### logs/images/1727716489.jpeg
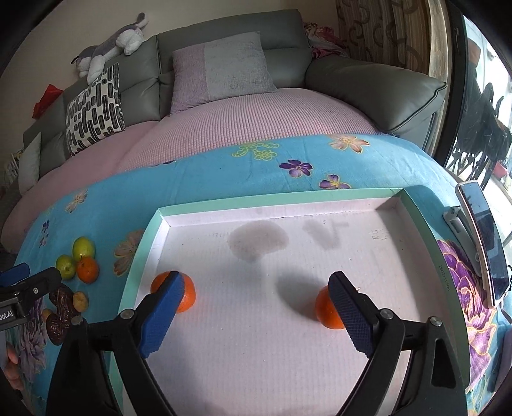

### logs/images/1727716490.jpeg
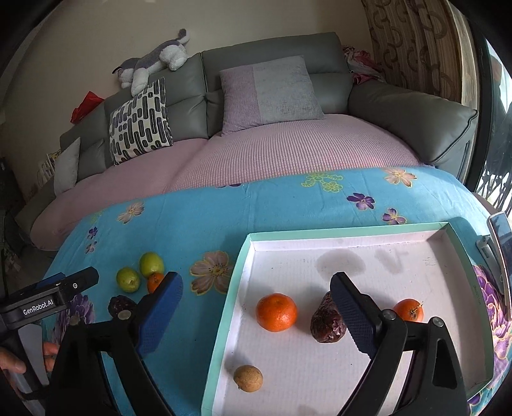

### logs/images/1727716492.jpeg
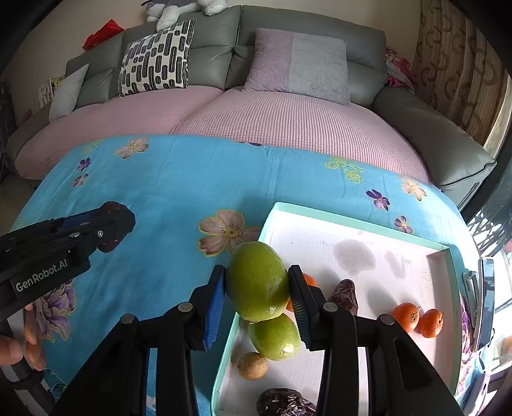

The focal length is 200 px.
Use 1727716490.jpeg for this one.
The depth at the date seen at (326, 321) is 140 millimetres.
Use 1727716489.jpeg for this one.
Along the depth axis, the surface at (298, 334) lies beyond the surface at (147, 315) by 61 millimetres.
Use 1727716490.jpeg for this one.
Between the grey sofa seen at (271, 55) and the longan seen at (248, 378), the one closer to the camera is the longan.
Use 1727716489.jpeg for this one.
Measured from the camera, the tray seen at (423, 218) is 148 millimetres away.
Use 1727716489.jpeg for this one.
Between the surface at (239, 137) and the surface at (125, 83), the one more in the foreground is the surface at (239, 137).
